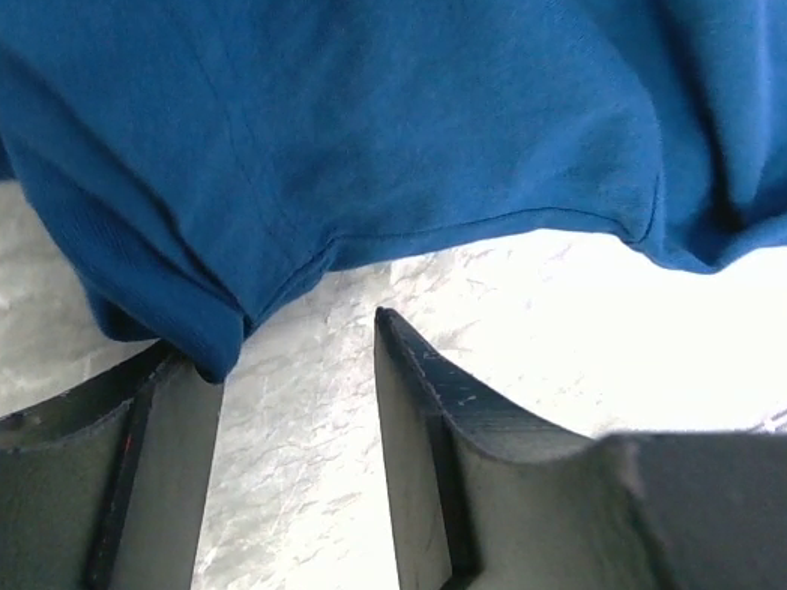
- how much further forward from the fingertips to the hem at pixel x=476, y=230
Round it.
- 3 cm
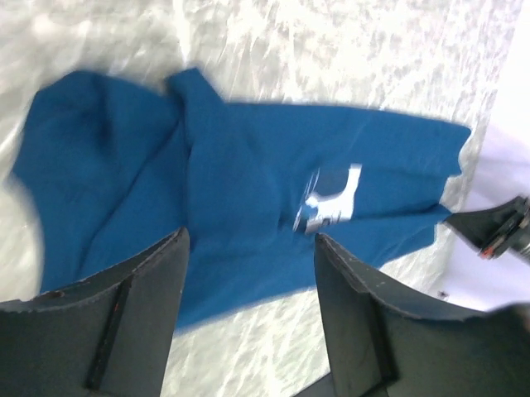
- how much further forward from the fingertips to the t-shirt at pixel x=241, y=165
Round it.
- 13 cm
